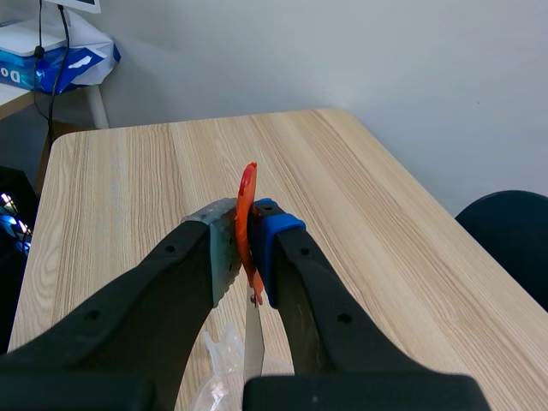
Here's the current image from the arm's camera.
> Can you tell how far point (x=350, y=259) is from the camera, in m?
It's roughly 0.448 m from the lens.
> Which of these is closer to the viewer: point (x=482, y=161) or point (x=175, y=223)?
Closer: point (x=175, y=223)
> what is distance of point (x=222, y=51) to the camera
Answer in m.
0.734 m or so.
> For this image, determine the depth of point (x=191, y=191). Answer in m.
Looks like 0.517 m.
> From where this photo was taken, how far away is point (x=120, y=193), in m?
Around 0.498 m.
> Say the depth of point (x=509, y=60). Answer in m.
0.601 m or so.
